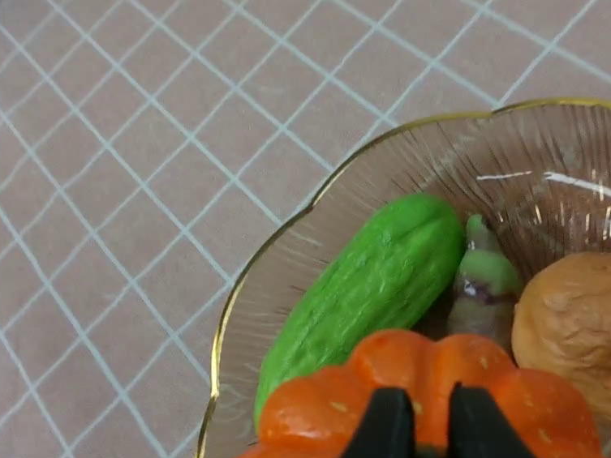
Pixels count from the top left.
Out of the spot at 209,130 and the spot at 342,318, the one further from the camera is the spot at 209,130.
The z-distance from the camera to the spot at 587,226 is 286mm.
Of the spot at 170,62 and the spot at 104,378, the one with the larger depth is the spot at 170,62.
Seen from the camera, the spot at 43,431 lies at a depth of 379mm.
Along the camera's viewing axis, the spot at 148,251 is 388mm out.
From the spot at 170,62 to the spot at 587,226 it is 277mm.
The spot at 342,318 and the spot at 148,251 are 150mm apart.
